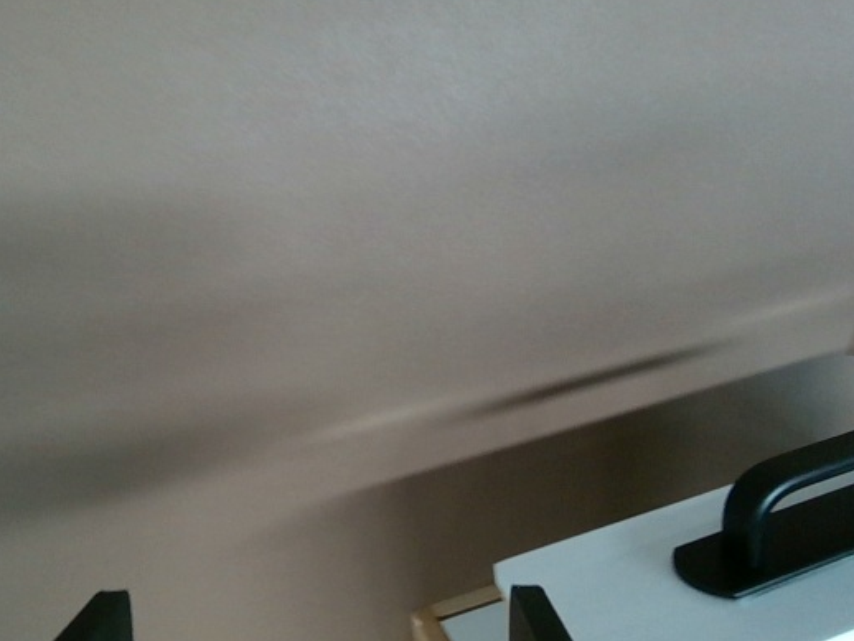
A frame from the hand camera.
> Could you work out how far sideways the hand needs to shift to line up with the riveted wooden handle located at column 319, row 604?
not found
